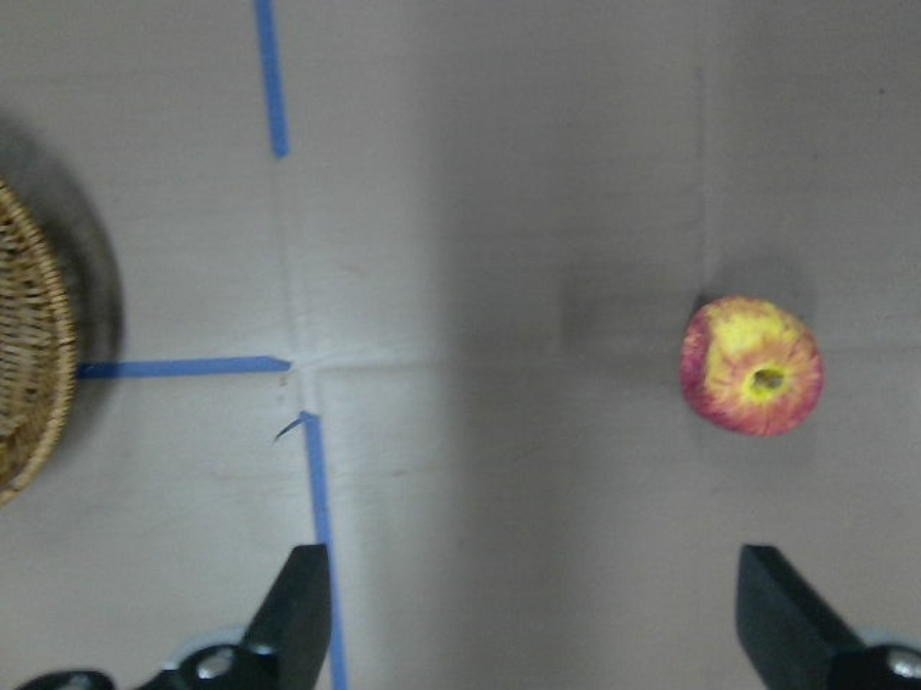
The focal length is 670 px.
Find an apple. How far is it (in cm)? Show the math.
Location: (753, 370)
Endpoints: (738, 432), (765, 301)
Apparent span = √((765 - 738)² + (432 - 301)²) = 134 px
Real span ≈ 7.4 cm
Depth = focal length × real span / apparent span = 670 × 7.4 / 134 = 37.0 cm
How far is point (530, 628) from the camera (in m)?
0.449
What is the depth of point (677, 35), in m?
0.384
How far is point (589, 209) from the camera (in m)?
0.402
